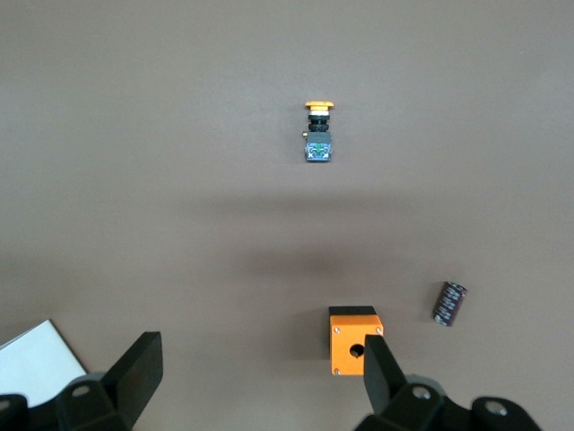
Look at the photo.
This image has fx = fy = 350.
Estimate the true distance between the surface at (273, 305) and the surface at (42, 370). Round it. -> approx 36 cm
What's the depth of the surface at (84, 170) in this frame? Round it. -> Somewhere near 51 cm.
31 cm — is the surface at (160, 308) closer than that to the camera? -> no
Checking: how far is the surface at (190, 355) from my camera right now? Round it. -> I'd estimate 57 cm.
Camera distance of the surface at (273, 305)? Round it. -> It's roughly 55 cm from the lens.
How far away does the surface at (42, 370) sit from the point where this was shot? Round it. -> Maybe 51 cm.
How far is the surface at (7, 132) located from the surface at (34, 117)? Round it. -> ~5 cm
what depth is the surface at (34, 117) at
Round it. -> Estimated at 50 cm.
